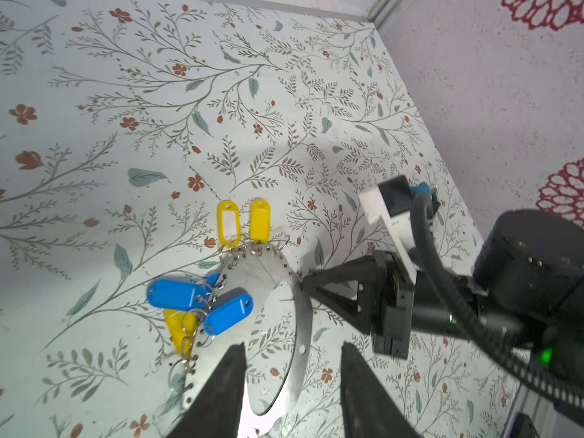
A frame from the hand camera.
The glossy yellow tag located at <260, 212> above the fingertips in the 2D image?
Yes.
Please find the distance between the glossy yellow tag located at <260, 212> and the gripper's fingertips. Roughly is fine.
The glossy yellow tag located at <260, 212> lies roughly 19 centimetres from the fingertips.
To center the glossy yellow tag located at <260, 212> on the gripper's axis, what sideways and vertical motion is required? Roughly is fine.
Aligning the claw with the glossy yellow tag located at <260, 212> in gripper coordinates takes 3 centimetres to the left and 3 centimetres down.
